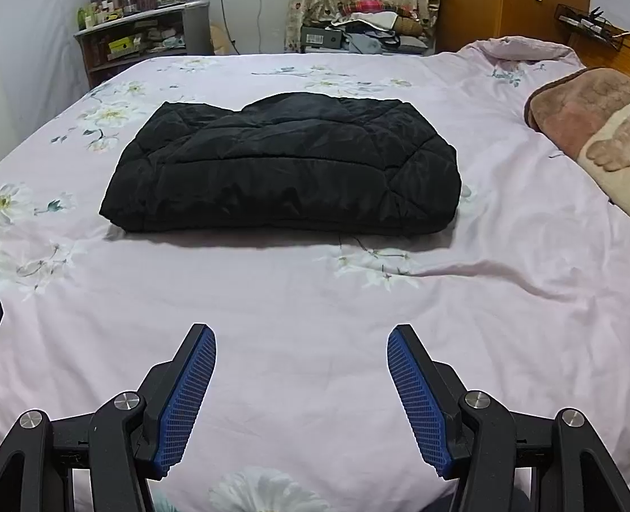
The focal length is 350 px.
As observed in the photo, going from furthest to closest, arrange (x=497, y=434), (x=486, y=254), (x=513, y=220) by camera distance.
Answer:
(x=513, y=220) > (x=486, y=254) > (x=497, y=434)

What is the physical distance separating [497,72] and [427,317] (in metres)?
1.167

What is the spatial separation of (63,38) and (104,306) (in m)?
1.849

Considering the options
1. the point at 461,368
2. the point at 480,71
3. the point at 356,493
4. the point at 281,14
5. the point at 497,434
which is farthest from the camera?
the point at 281,14

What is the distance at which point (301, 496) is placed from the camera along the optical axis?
0.781 feet

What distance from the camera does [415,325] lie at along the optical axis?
1.174ft

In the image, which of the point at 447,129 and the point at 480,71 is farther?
the point at 480,71

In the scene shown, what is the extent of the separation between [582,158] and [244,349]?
2.571 feet

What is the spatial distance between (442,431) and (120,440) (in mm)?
72

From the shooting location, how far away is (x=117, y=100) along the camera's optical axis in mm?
794

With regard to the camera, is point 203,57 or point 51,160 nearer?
point 51,160

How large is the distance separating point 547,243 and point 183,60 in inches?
53.10

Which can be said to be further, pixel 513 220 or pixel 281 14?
pixel 281 14

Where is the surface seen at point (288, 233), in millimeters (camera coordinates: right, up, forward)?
(-35, 29, 456)

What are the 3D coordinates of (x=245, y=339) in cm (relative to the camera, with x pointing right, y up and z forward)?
(-7.1, -8.6, 34.7)

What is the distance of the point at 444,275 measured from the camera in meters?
0.410

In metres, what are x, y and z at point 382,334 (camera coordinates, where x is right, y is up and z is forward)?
(0.070, -0.081, 0.352)

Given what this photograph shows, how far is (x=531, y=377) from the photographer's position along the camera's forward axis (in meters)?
0.298

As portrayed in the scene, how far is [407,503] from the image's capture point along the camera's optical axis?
0.232 metres

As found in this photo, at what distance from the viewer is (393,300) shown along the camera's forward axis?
15.09 inches

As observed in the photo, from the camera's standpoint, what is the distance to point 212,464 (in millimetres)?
256

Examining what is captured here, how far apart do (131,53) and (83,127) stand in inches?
50.17

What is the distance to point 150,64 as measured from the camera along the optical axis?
3.578 feet
